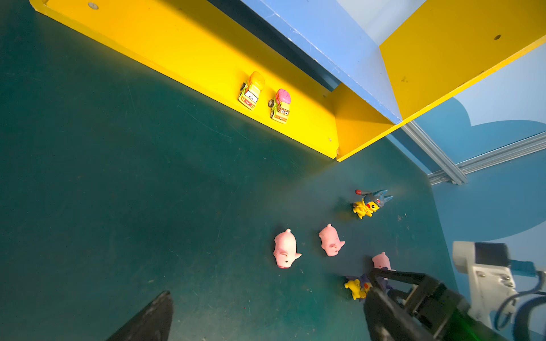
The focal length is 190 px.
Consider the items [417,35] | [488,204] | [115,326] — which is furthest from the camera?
[488,204]

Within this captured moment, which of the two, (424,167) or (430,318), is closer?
(430,318)

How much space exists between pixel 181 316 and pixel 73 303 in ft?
0.285

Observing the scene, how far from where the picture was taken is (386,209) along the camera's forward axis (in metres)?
0.483

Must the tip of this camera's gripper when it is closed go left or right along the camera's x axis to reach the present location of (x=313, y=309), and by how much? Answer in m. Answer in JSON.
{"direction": "right", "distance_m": 0.064}

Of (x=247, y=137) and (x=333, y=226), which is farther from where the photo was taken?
(x=333, y=226)

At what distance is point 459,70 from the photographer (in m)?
0.276

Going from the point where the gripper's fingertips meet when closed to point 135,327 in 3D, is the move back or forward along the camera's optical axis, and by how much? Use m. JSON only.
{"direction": "back", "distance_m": 0.026}

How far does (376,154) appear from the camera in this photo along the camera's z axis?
0.553 meters

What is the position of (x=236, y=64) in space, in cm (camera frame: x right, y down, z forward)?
(-5.8, -19.9, 33.6)

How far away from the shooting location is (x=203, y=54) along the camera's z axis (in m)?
0.302

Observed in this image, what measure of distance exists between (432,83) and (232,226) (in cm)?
37.0

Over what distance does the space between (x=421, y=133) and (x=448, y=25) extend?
362 millimetres

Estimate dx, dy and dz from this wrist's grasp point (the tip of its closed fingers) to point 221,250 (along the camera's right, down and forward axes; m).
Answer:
(-0.059, 0.024, 0.138)

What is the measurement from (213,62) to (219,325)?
34.5cm

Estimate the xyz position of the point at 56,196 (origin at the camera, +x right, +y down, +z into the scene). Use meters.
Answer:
(-0.191, 0.008, 0.171)

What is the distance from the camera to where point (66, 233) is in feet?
0.549

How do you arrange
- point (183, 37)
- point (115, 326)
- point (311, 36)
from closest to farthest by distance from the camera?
point (115, 326)
point (311, 36)
point (183, 37)

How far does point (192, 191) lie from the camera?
23.8 centimetres

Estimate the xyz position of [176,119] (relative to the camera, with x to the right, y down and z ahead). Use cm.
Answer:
(-12.5, -8.2, 25.6)

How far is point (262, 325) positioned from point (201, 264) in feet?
0.335

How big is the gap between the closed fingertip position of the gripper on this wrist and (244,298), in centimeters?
15.8

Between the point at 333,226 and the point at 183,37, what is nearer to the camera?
the point at 183,37

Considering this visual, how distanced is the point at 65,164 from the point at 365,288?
0.402 meters

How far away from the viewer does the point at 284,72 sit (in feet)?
1.345

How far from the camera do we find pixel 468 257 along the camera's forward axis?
0.219 m

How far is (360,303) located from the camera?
33.1 cm
